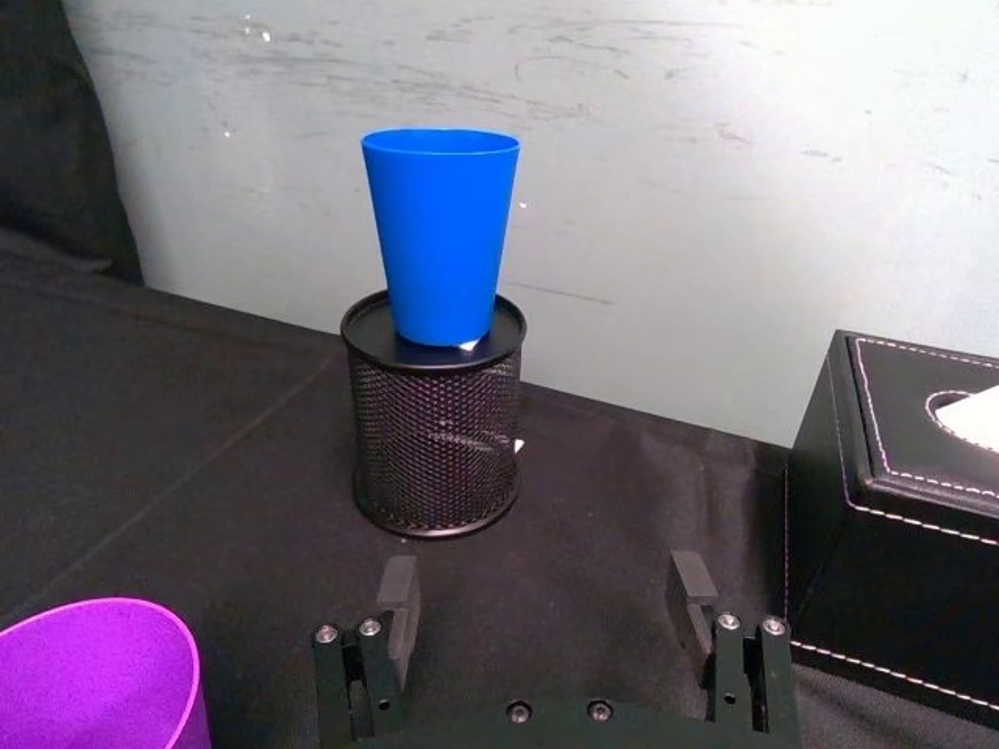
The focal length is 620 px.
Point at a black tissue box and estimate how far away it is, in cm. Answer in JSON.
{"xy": [907, 514], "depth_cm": 20.0}
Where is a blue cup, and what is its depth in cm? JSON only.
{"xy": [442, 234], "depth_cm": 23.3}
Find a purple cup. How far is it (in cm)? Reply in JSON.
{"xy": [94, 681], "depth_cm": 16.9}
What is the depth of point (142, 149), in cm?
83.5
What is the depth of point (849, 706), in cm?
23.4
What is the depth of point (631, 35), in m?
0.53
